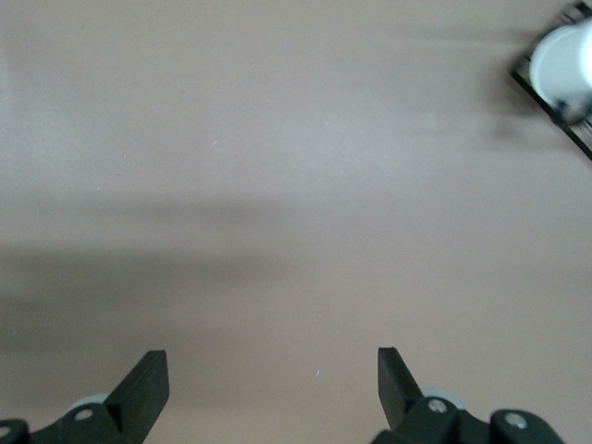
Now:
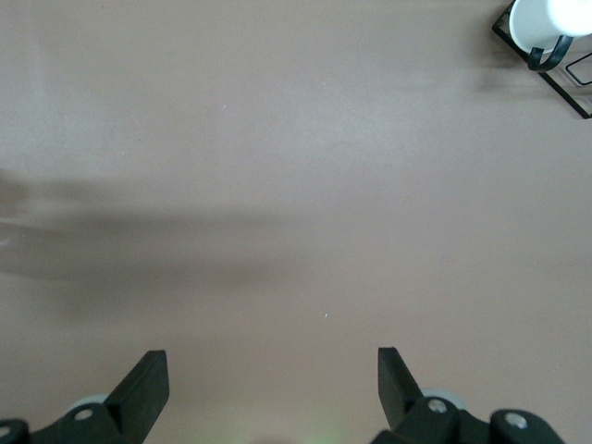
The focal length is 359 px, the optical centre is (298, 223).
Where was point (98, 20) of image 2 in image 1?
[76, 40]
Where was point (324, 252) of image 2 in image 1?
[318, 304]
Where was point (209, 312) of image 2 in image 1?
[188, 365]
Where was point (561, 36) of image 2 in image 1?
[589, 93]
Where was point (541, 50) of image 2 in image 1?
[564, 103]
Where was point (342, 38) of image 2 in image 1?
[348, 74]
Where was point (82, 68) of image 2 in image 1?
[56, 92]
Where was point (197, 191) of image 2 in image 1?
[180, 232]
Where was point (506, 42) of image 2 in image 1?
[525, 89]
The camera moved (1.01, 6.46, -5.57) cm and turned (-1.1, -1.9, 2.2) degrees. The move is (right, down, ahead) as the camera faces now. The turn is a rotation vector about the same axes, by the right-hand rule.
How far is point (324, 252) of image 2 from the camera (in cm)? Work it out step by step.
In image 1: (318, 304)
Lens distortion: small
Without the rotation = (318, 304) rotated by (1.1, 1.9, -2.2) degrees = (333, 296)
Shift in y = 296 − 252 = 44 px
Pixels from centre = 296 − 223 = 73 px
Depth = (focal length × move down − pixels from centre × move ahead) / shift = (359 × 6.46 − 73 × (-5.57)) / 44 = (2319.14 − (-406.61)) / 44 = 2725.75 / 44 = 61.9 cm
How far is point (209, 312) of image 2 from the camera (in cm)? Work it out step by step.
In image 1: (188, 365)
Lens distortion: small
Without the rotation = (188, 365) rotated by (1.1, 1.9, -2.2) degrees = (207, 360)
Shift in y = 360 − 312 = 48 px
Pixels from centre = 360 − 223 = 137 px
Depth = (focal length × move down − pixels from centre × move ahead) / shift = (359 × 6.46 − 137 × (-5.57)) / 48 = (2319.14 − (-763.09)) / 48 = 3082.23 / 48 = 64.2 cm
